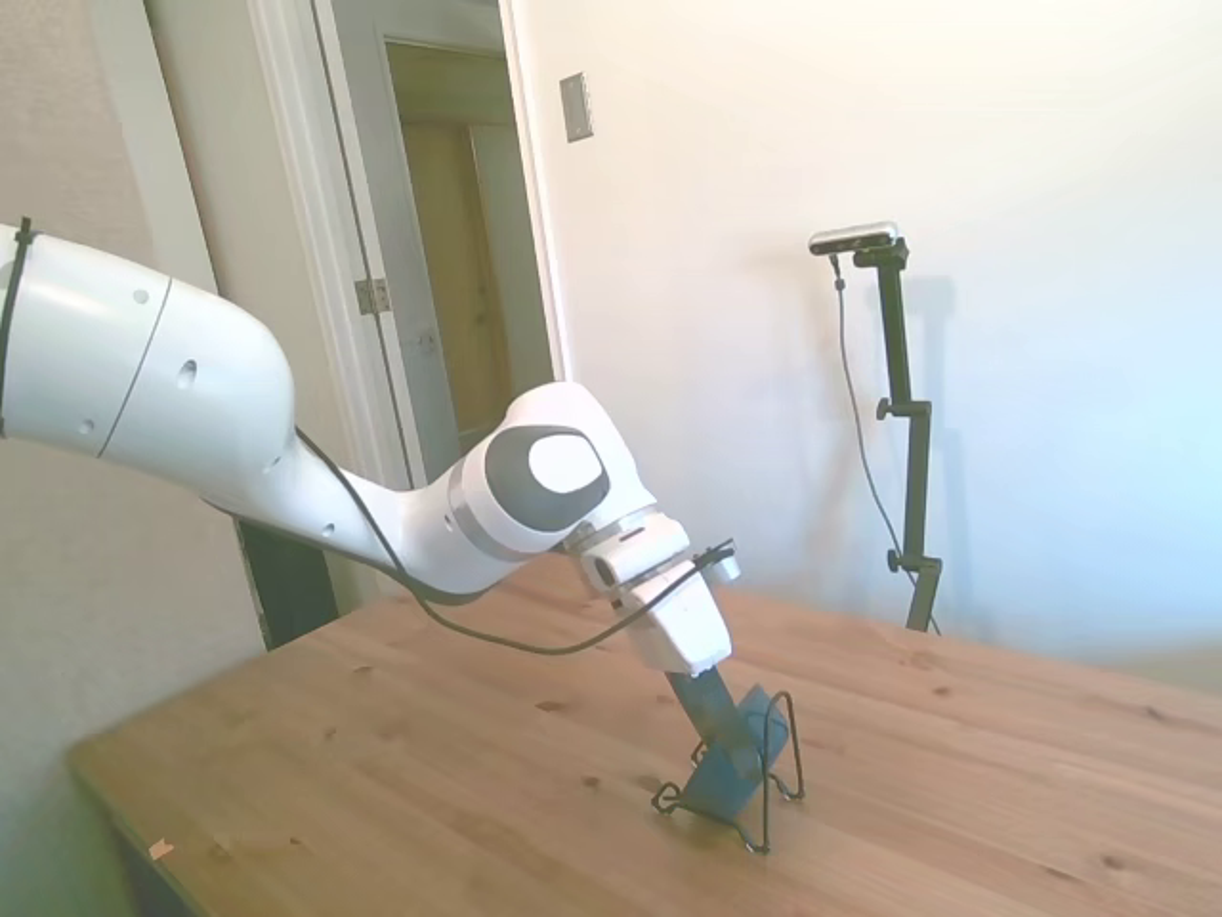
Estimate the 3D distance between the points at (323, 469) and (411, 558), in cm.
9.4
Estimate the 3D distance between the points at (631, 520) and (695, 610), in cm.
9.8
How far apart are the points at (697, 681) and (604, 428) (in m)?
0.211
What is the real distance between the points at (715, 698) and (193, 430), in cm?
39.4
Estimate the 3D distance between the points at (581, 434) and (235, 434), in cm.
24.5
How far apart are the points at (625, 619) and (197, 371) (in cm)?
41.9
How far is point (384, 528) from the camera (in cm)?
57.1
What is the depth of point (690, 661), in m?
0.518
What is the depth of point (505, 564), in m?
0.560
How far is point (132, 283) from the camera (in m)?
0.390
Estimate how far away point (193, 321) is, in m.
0.398
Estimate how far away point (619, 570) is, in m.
0.539
